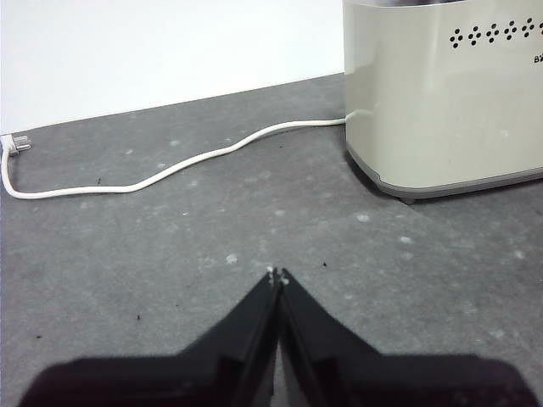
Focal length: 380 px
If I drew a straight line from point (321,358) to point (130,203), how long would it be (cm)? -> 39.4 cm
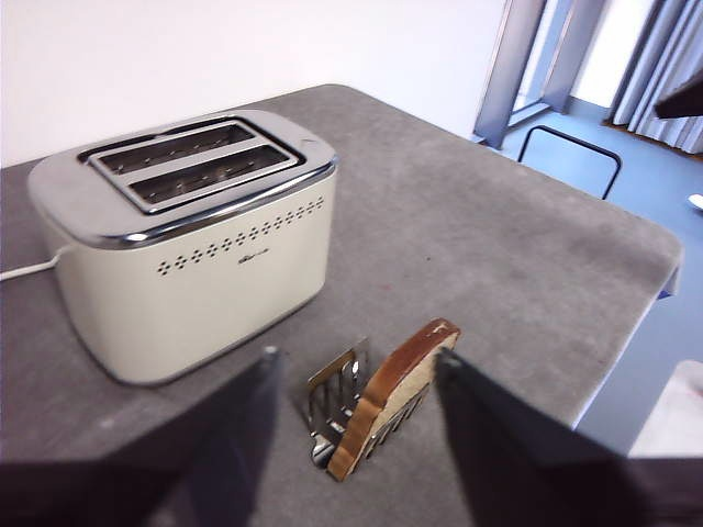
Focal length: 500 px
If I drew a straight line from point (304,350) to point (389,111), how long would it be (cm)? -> 66.8 cm
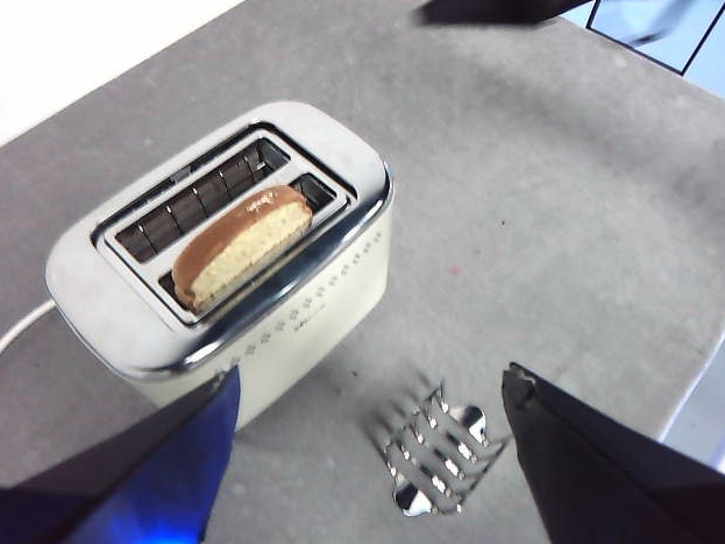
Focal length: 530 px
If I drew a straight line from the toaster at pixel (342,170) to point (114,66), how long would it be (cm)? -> 48.2 cm
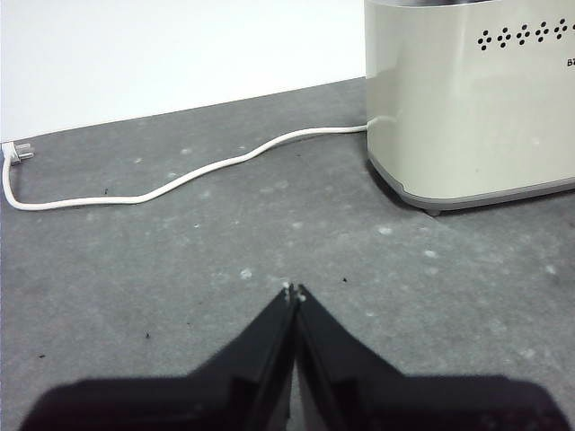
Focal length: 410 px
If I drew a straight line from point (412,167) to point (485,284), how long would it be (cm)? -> 10.8 cm
